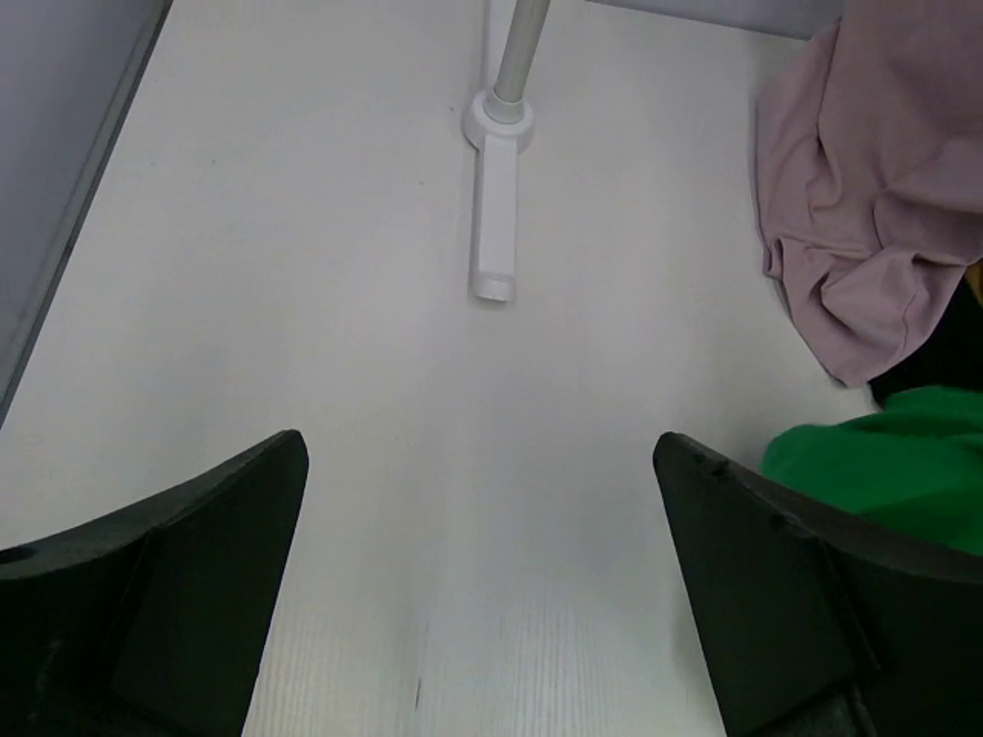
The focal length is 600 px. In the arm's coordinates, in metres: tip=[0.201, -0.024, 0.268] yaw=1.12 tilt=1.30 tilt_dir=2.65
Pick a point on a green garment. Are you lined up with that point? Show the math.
Green garment: pixel (902, 467)
Spot straight below the gripper: (430, 570)
Gap right in the image ≈ 0.210 m
Gap up in the image ≈ 0.032 m
Image right, in the arm's axes = (cos(yaw), sin(yaw)) = (cos(1.12), sin(1.12)) = (0.436, 0.900)
Image up, in the arm's axes = (-sin(yaw), cos(yaw)) = (-0.900, 0.436)
Move = gap right · image right + gap up · image up = 0.210 · (0.436, 0.900) + 0.032 · (-0.900, 0.436) = (0.063, 0.203) m
Goal = tip + move = (0.201, -0.024) + (0.063, 0.203) = (0.264, 0.179) m
Distance to move = √(0.063² + 0.203²) = 0.213 m
Lined up (within 0.02 m)? 0.213 ≥ 0.02, so no
